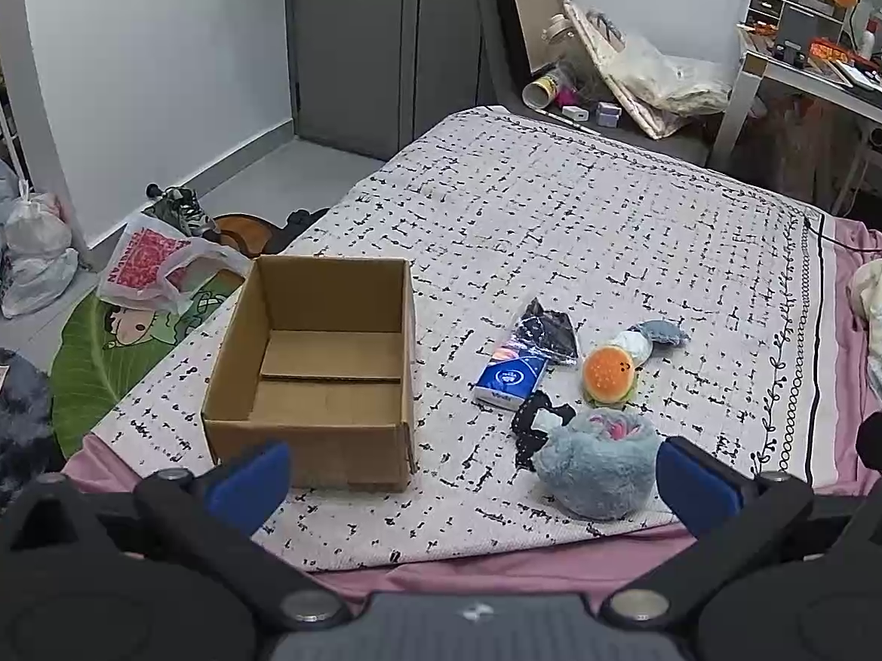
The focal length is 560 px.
To tow the fluffy blue plush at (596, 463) further from the centre of the photo, which side of it should the rope be tied to, right or left?
Answer:
right
To slide the fluffy blue plush toward the centre of the photo, which side of it should you push on, left or right?
Answer:
right
